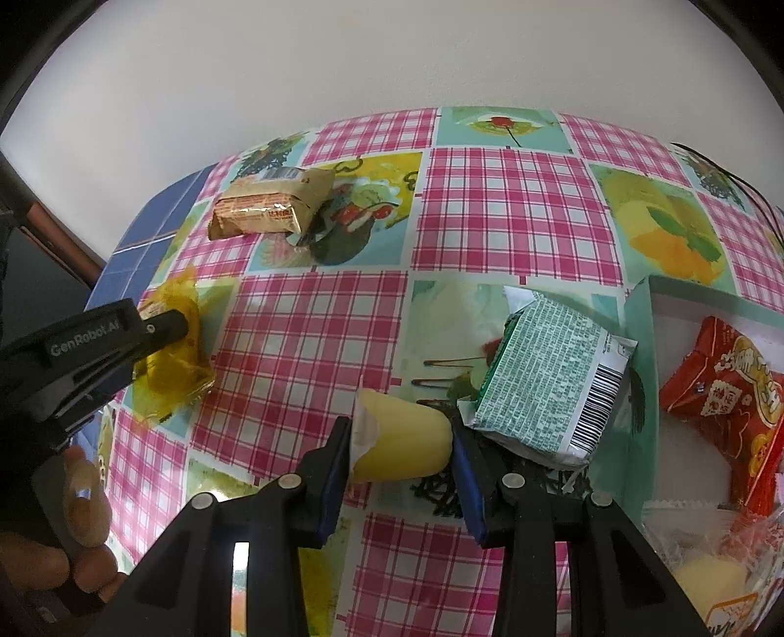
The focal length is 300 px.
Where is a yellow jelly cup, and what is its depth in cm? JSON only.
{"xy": [402, 436], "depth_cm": 10.3}
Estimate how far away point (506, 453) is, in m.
0.113
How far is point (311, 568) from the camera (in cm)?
11.1
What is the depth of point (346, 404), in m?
0.141
